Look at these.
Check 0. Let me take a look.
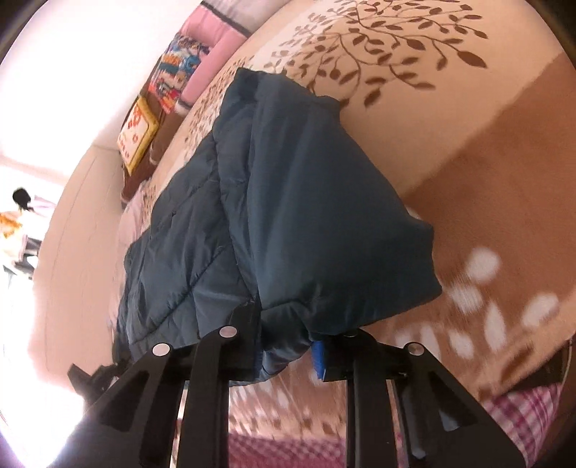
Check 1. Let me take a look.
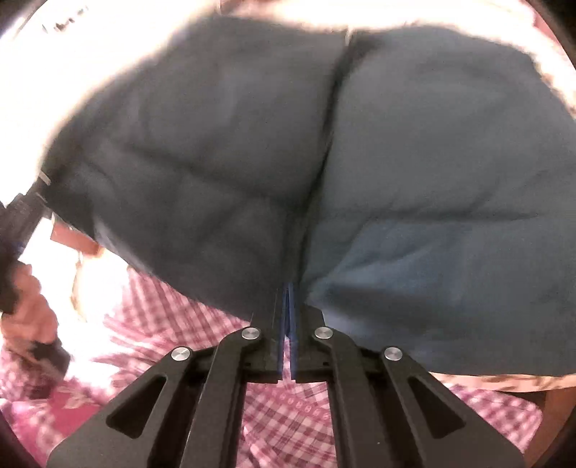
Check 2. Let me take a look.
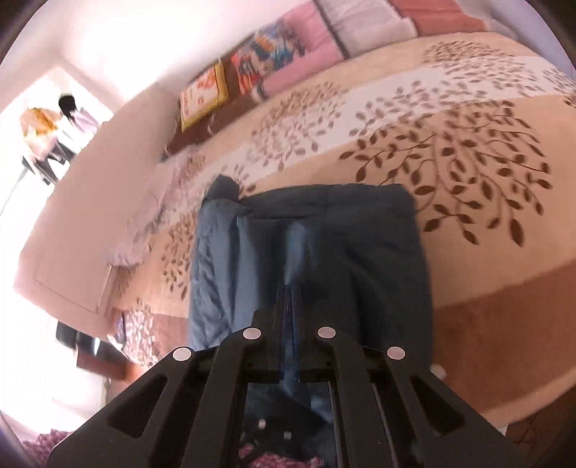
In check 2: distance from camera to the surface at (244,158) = 62.8 centimetres
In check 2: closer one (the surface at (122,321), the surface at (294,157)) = The surface at (294,157)
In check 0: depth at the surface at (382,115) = 16.3 centimetres
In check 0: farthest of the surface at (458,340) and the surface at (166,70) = The surface at (166,70)
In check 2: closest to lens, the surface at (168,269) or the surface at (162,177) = The surface at (168,269)
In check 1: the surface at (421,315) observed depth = 10.5 centimetres
